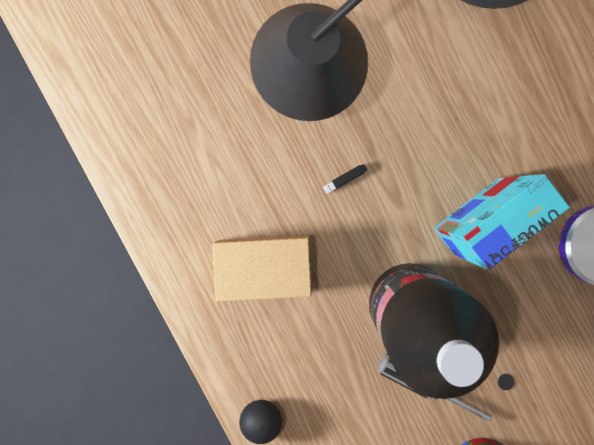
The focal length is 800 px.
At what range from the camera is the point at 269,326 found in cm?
86.7

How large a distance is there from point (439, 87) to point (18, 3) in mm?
457

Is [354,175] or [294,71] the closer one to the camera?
[294,71]

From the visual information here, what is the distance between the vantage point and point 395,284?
0.741 m

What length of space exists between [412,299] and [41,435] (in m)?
1.082

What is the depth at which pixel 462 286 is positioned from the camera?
0.860 m

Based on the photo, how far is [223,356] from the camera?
86.9 cm

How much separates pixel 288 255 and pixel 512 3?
35.5 centimetres

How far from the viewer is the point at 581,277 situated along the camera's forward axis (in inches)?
32.49

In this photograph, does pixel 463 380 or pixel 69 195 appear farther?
pixel 69 195

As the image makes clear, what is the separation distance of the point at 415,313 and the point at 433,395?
6.8 centimetres

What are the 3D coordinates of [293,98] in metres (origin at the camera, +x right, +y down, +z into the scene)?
(-0.003, -0.101, 0.650)

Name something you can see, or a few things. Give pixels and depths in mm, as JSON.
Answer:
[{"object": "bottle", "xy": [433, 331], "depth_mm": 589}, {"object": "coin", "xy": [506, 381], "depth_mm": 861}, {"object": "box", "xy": [501, 218], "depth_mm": 682}]

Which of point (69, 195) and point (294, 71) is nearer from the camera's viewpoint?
point (294, 71)

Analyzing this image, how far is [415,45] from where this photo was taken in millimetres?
852

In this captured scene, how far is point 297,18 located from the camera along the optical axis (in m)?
0.593

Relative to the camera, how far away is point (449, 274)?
0.860 meters

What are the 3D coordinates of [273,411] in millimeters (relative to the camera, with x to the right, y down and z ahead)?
(-24, 197, 835)
